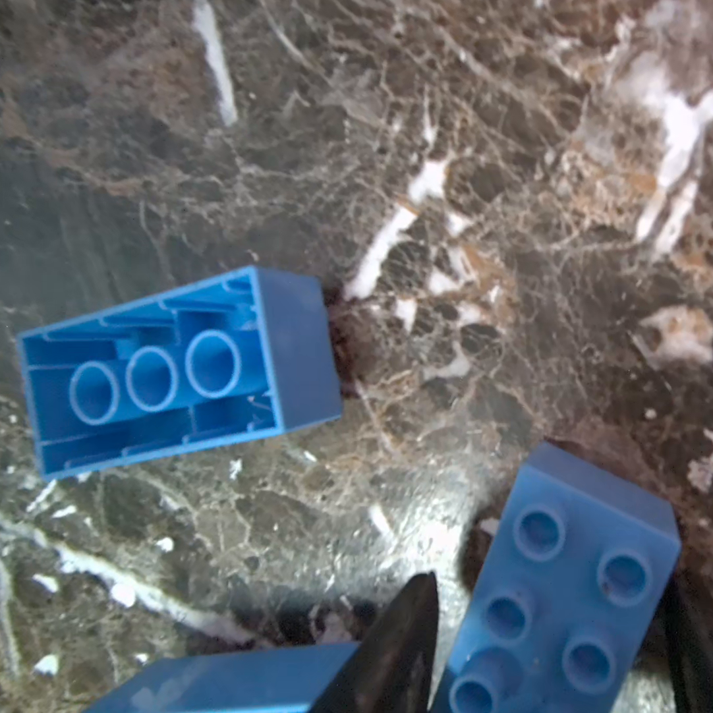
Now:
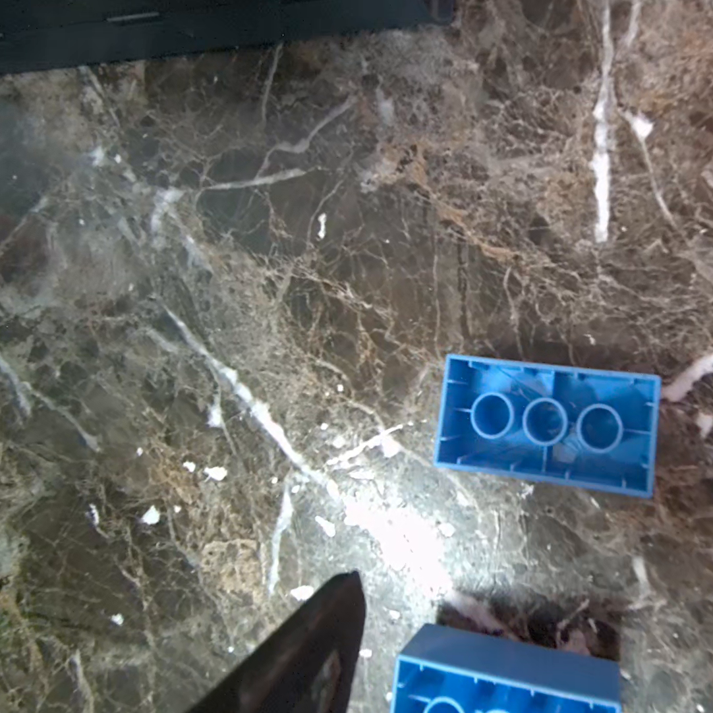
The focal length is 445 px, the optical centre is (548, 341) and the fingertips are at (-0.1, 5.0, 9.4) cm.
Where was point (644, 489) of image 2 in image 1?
[274, 424]
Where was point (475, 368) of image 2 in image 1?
[55, 340]
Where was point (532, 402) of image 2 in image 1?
[132, 360]
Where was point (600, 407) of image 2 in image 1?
[207, 336]
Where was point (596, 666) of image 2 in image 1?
[311, 655]
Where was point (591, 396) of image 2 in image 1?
[195, 325]
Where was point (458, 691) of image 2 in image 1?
out of view
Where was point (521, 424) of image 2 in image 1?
[127, 392]
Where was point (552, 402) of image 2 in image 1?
[153, 350]
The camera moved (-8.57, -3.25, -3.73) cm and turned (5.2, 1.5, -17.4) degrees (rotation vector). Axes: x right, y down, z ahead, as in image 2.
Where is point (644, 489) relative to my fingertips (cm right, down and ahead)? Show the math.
Same point in image 1: (274, 424)
Lens distortion: small
With the camera's turn undone = (274, 424) rotated by (-5.2, -1.5, 17.4) degrees = (235, 377)
Shift in x = 235 − 644 = -409 px
Pixels from centre = 235 − 548 = -313 px
Depth = (focal length × move right − pixels from centre × move ahead) ÷ shift = (445 × (-8.57) − (-313) × (-3.73)) ÷ (-409) = (-3813.65 − 1167.49) ÷ (-409) = -4981.14 ÷ (-409) = 12.2 cm
Right of the camera ≈ 2.6 cm
Down from the camera ≈ 3.8 cm
From the fingertips = (right, down, depth) − fingertips = (2.6, 3.8, 12.2) − (-0.1, 5.0, 9.4) = (2.7, -1.2, 2.8) cm
Would closing now pinch that exact spot? no
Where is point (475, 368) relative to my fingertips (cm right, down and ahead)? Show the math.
Same point in image 1: (55, 340)
Lens distortion: small
With the camera's turn undone = (55, 340) rotated by (-5.2, -1.5, 17.4) degrees = (52, 228)
Shift in x = 52 − 475 = -423 px
Pixels from centre = 52 − 548 = -496 px
Depth = (focal length × move right − pixels from centre × move ahead) ÷ shift = (445 × (-8.57) − (-496) × (-3.73)) ÷ (-423) = (-3813.65 − 1850.08) ÷ (-423) = -5663.73 ÷ (-423) = 13.4 cm
Right of the camera = (x − centre x) × depth ÷ focal length = (475 − 548) × 13.4 ÷ 445 = -2.2 cm
Down from the camera = (y − centre y) × depth ÷ focal length = (368 − 341) × 13.4 ÷ 445 = 0.8 cm
From the fingertips = (right, down, depth) − fingertips = (-2.2, 0.8, 13.4) − (-0.1, 5.0, 9.4) = (-2.1, -4.2, 4.0) cm
Would closing now pinch that exact spot? no
